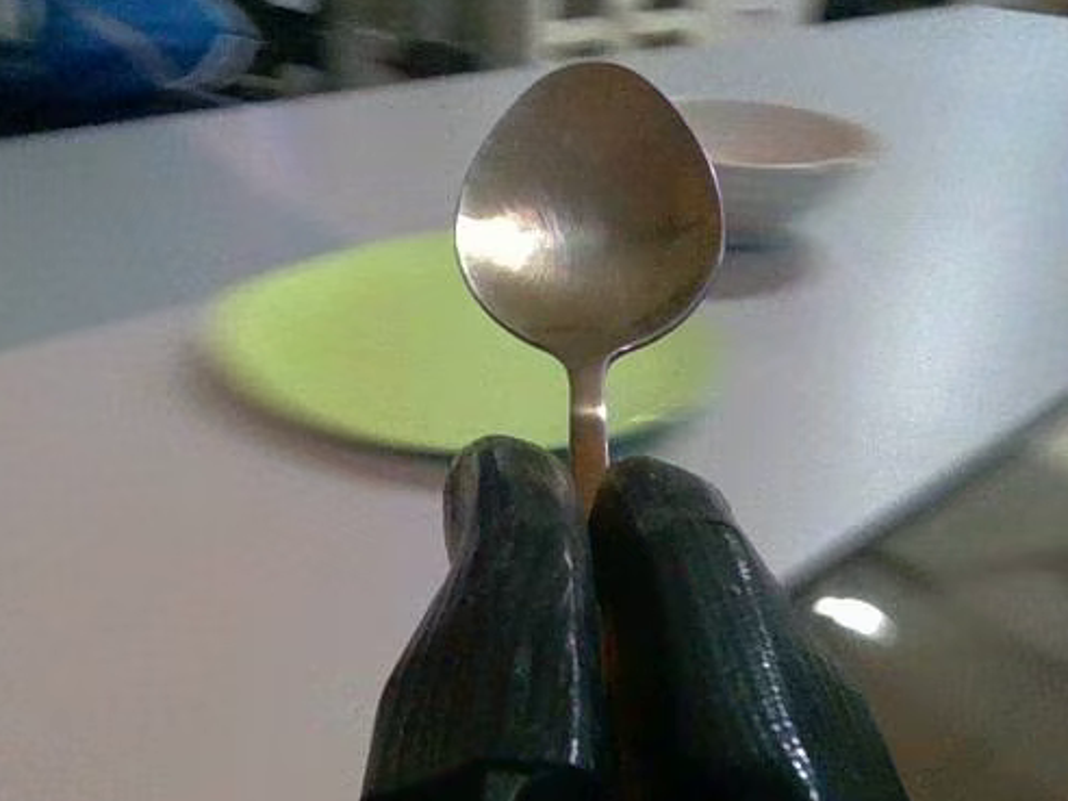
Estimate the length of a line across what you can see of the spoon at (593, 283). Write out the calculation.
Actual size ≈ 3.8 cm
Edge pixels: (456, 210), (674, 327)
Size in pixels = sqrt((674 - 456)^2 + (327 - 210)^2) = 247 px
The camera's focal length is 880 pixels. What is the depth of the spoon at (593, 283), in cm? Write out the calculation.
Depth = focal length * actual size / size in pixels = 880 * 3.8 / 247 = 13.5 cm
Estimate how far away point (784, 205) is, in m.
0.496
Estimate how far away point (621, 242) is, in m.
0.130
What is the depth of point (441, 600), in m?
0.076
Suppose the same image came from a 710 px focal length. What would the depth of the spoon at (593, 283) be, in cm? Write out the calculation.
Depth = focal length * actual size / size in pixels = 710 * 3.8 / 247 = 10.9 cm
